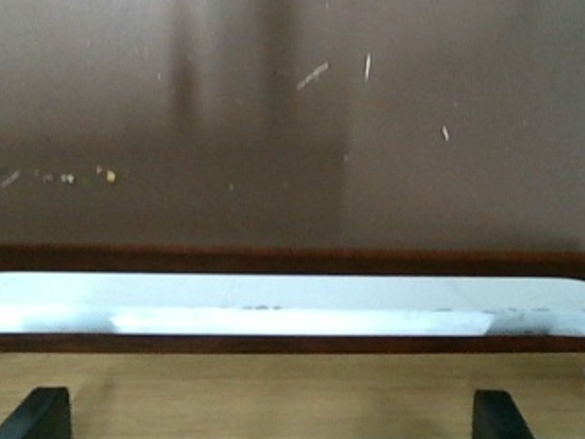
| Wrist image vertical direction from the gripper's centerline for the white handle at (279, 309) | Up |
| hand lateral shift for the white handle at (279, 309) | Right: 0.2 cm |
